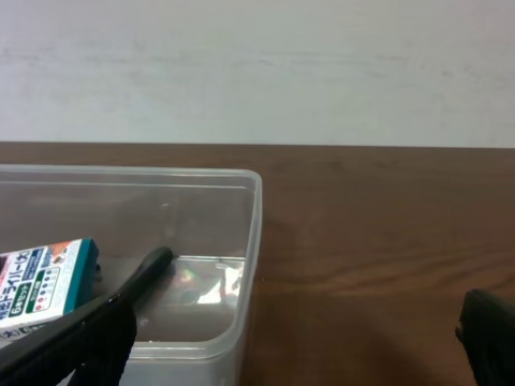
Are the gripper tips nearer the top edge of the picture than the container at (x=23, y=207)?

no

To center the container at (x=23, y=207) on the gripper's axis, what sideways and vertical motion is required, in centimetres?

26 centimetres to the left, 8 centimetres down

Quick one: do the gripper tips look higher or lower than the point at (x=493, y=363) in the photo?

higher

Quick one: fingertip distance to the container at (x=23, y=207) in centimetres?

34 centimetres

